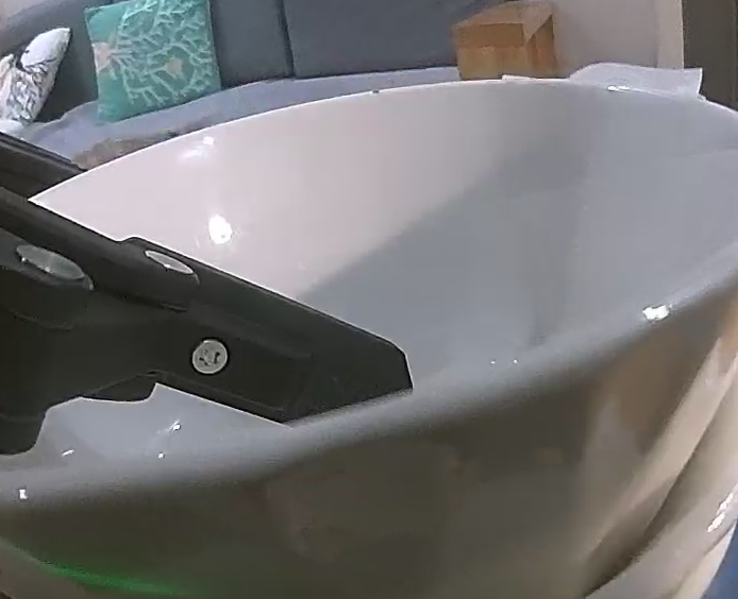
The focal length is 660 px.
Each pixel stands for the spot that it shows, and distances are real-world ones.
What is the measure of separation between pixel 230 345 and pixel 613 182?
73mm

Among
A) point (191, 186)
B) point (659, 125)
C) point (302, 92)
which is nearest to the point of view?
point (659, 125)

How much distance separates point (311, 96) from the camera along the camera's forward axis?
5.023ft

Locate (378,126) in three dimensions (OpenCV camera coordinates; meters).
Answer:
(0.002, -0.035, 0.130)

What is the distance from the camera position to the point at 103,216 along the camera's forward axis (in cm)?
11.3

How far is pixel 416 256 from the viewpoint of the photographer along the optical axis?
0.430 feet

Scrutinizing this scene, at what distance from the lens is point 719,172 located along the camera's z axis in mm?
87

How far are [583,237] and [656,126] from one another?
0.025 meters

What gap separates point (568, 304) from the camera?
117 mm

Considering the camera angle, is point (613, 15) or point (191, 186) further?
point (613, 15)

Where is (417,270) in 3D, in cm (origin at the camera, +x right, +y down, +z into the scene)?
(1.0, -0.6, 13.1)

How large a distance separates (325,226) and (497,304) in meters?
0.037

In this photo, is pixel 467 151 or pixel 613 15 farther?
pixel 613 15

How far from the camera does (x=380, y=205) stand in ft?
0.431

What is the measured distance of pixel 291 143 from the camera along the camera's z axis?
0.130 m

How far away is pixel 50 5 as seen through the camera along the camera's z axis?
6.333 ft

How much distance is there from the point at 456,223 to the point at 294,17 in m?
1.772
